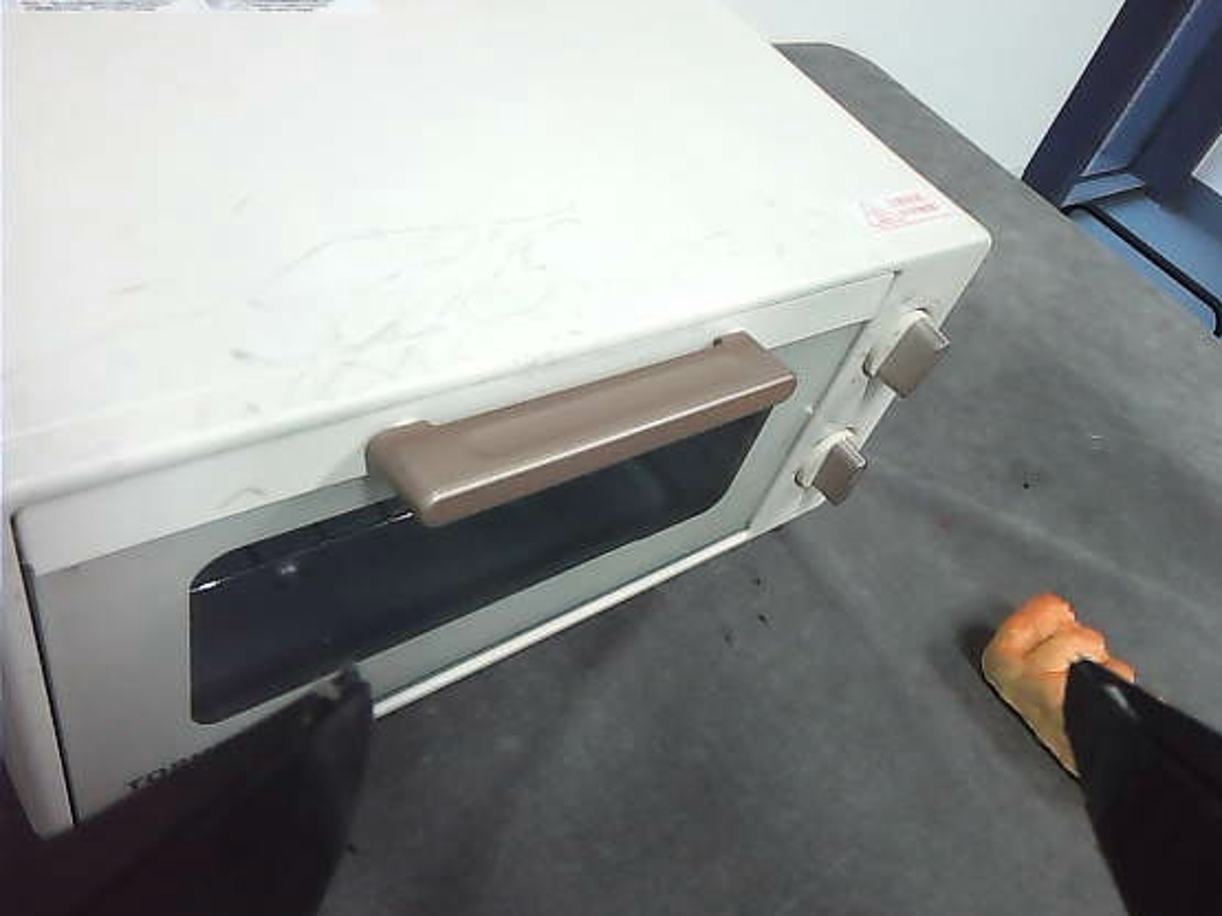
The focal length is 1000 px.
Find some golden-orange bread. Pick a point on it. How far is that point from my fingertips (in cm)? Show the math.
Where the fingertips would meet: pixel (729, 695), depth ≈ 12.3 cm
Golden-orange bread: pixel (1046, 666), depth ≈ 49.7 cm
Ahead = object depth − fingertip depth = 49.7 − 12.3 = 37.4 cm
Right of the fingertips ≈ 16.0 cm
Down from the fingertips ≈ 7.5 cm
Distance = √(ahead² + right² + down²) = √(37.4² + 16.0² + 7.5²) = 41.4 cm
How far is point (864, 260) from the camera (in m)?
0.361
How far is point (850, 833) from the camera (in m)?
0.435
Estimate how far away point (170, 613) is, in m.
0.250
